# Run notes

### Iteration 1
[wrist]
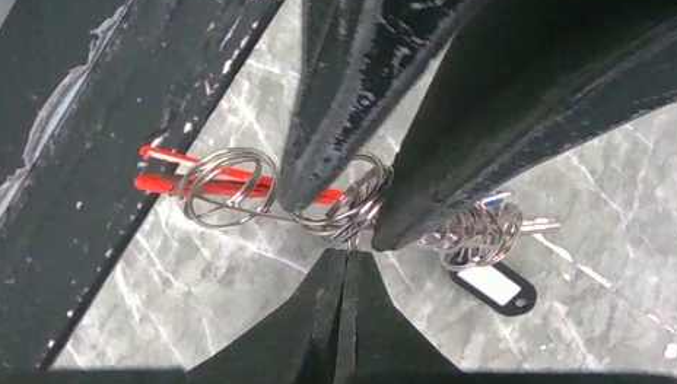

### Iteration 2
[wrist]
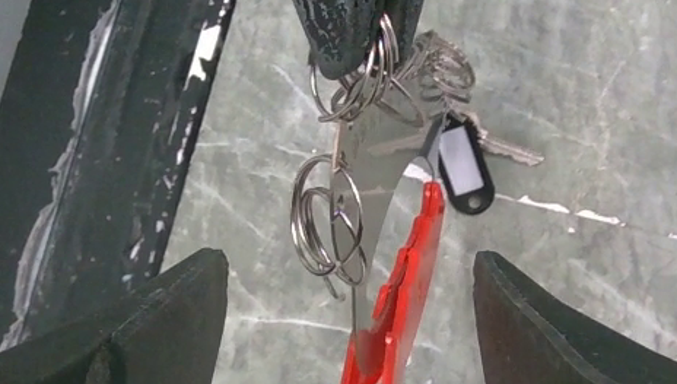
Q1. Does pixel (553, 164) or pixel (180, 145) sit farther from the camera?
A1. pixel (180, 145)

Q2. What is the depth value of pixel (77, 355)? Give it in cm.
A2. 8.6 cm

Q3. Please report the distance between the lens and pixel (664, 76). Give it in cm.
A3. 28.4 cm

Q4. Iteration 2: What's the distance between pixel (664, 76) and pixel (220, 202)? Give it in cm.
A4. 22.4 cm

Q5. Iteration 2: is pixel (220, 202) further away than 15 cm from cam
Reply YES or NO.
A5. YES

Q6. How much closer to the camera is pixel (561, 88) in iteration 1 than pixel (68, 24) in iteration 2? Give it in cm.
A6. 26.2 cm

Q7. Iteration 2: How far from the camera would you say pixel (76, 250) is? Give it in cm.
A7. 34.3 cm

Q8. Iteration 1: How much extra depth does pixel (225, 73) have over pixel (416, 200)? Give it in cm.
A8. 19.5 cm

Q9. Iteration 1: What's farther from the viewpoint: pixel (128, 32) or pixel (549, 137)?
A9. pixel (128, 32)

